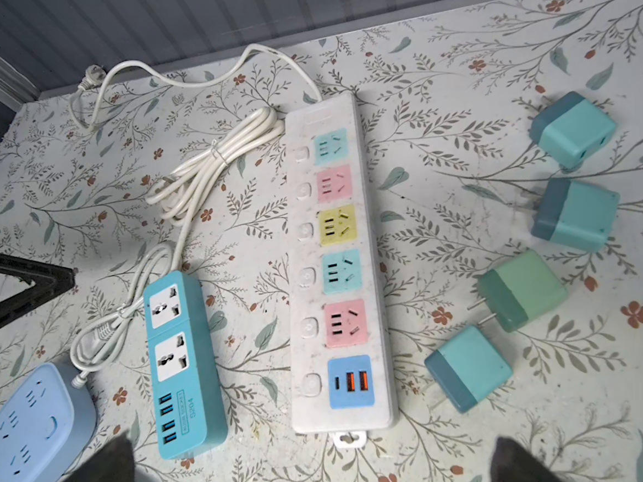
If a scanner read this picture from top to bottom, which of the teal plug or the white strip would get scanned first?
the white strip

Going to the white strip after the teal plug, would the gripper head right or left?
left

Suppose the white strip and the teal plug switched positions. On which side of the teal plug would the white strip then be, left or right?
right

